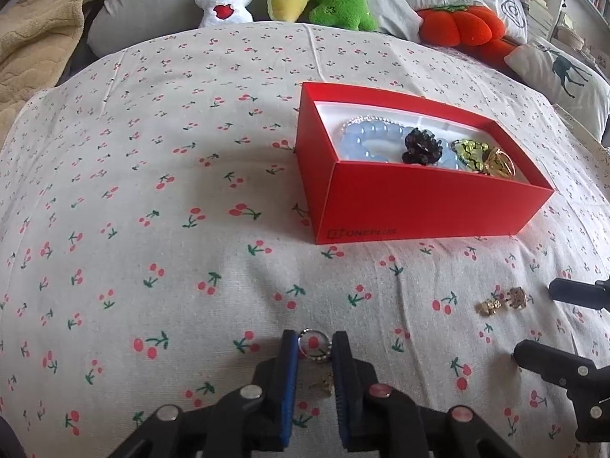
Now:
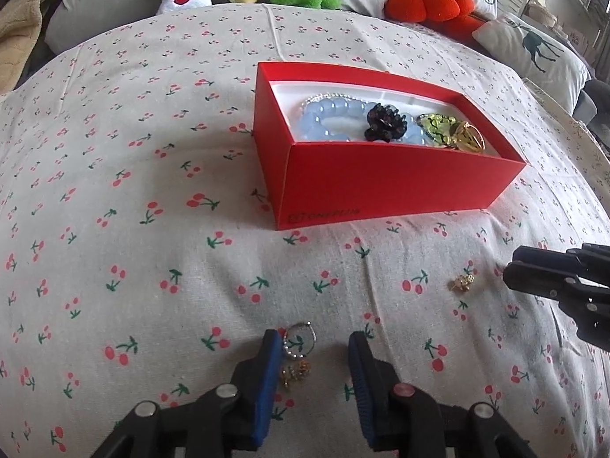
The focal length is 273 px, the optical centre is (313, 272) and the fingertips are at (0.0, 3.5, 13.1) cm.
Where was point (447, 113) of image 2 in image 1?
[480, 140]
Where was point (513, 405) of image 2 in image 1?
[530, 429]
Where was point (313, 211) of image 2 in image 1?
[352, 228]
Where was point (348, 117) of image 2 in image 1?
[387, 139]
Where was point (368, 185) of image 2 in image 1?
[405, 206]
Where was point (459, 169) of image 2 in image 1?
[490, 194]
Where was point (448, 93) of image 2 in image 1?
[482, 119]
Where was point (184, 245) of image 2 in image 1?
[225, 251]
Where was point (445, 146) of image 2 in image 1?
[478, 171]
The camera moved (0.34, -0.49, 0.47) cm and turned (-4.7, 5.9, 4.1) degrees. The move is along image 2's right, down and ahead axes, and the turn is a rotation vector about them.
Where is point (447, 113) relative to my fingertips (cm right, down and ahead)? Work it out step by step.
In image 1: (480, 140)
Lens distortion: too large to triangulate
Estimated depth ~ 17.8 cm
Right of the camera ~ 11.2 cm
Down from the camera ~ -13.2 cm
From the fingertips = (right, down, depth) - fingertips = (11.2, -13.2, 17.8) - (0.0, 3.5, 13.1) = (11.2, -16.7, 4.7) cm
Would the fingertips close on that exact spot? no
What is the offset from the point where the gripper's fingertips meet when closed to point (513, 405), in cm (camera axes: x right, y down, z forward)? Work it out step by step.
In image 1: (530, 429)
Lens distortion: too large to triangulate
Estimated depth ~ 11.2 cm
Right of the camera ~ 11.6 cm
Down from the camera ~ 7.7 cm
From the fingertips = (right, down, depth) - fingertips = (11.6, 7.7, 11.2) - (0.0, 3.5, 13.1) = (11.6, 4.2, -1.9) cm
Would the fingertips close on that exact spot? no
